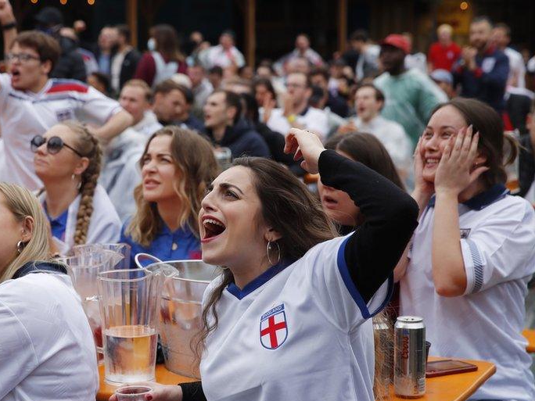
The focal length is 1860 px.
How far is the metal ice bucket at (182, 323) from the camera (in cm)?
534.8
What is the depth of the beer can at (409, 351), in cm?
518.7
